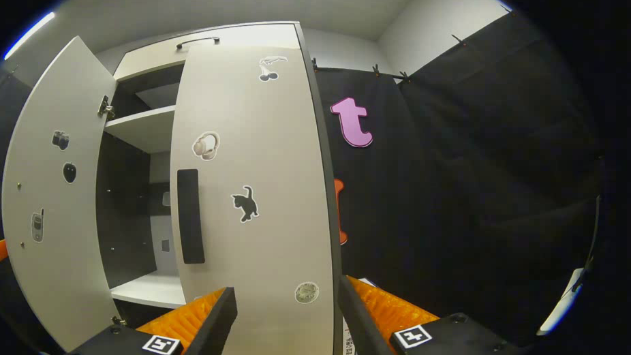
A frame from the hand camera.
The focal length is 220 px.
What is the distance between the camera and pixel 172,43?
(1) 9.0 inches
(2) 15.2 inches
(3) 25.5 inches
2
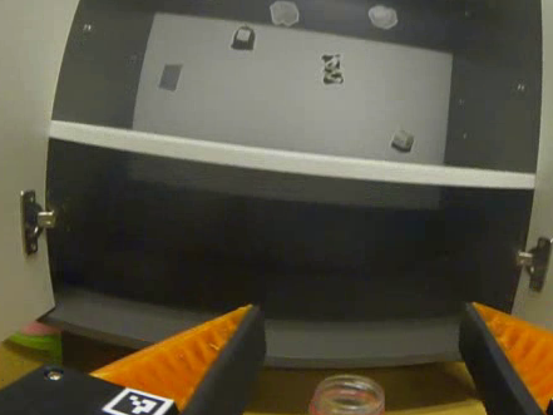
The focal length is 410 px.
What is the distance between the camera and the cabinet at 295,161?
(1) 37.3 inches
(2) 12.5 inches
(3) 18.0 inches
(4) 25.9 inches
2
